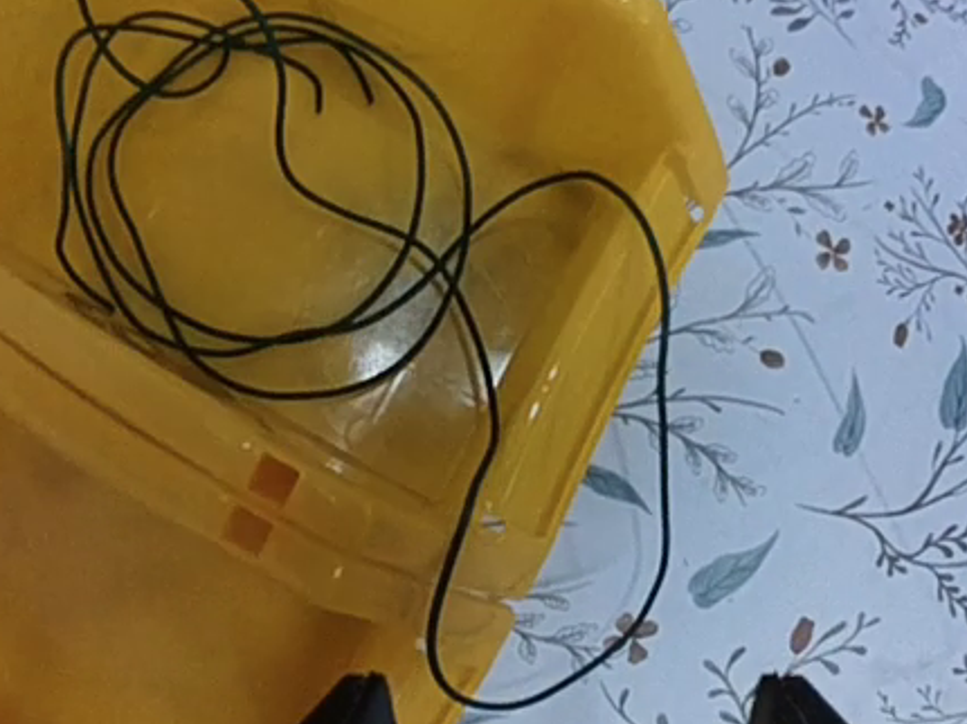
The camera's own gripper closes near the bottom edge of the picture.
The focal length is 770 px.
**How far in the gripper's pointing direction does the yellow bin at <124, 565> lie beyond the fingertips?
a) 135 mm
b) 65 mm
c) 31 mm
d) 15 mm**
b

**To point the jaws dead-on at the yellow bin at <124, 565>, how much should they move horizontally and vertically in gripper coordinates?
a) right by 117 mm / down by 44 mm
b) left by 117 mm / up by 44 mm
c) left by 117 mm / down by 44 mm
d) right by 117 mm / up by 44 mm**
c

